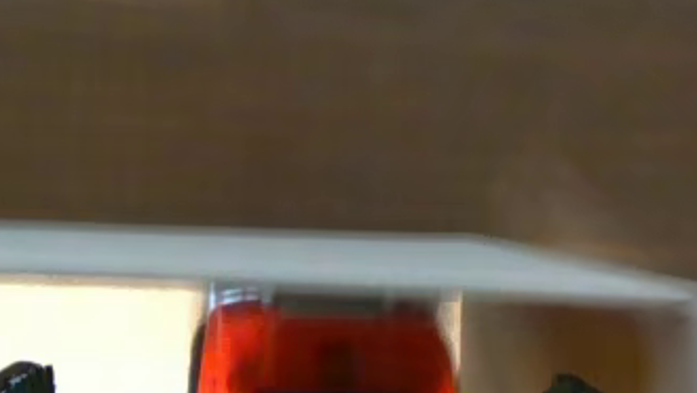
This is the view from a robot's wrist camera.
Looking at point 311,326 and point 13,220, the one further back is point 13,220.
